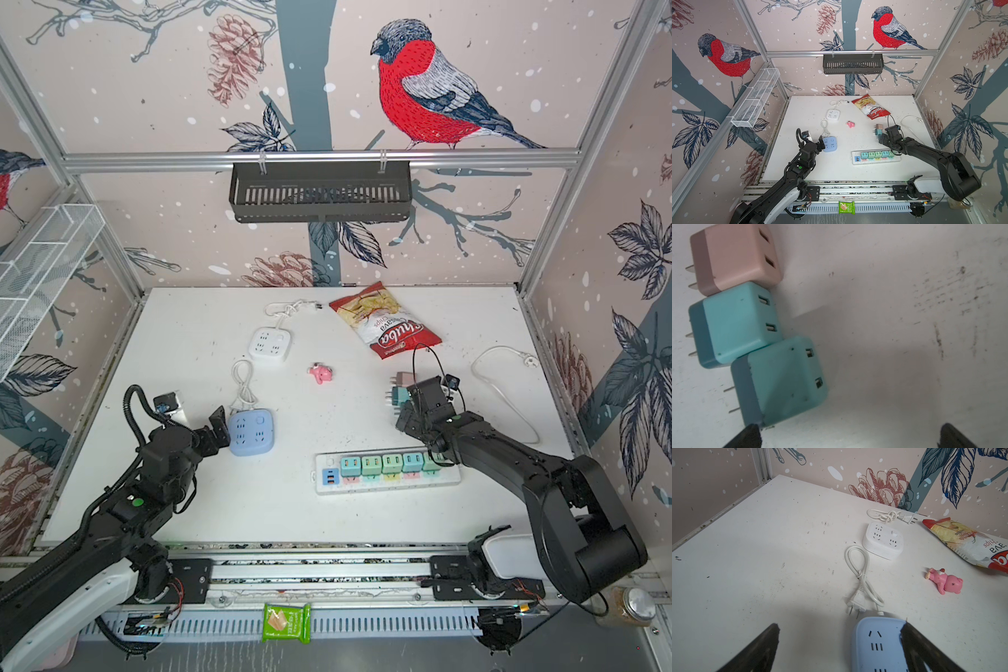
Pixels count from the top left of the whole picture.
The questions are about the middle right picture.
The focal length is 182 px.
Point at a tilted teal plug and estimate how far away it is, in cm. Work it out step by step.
Pixel: (782, 379)
Opposite edges: (764, 347), (791, 416)
Apparent span = sqrt((791 - 764)^2 + (416 - 347)^2) = 74 px
True span: about 3.9 cm
Depth = focal length * true span / apparent span = 182 * 3.9 / 74 = 9.6 cm
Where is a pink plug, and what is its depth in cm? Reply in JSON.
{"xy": [737, 253], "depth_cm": 11.2}
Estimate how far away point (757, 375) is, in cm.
10.3
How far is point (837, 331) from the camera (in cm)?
12.5
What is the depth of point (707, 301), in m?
0.112
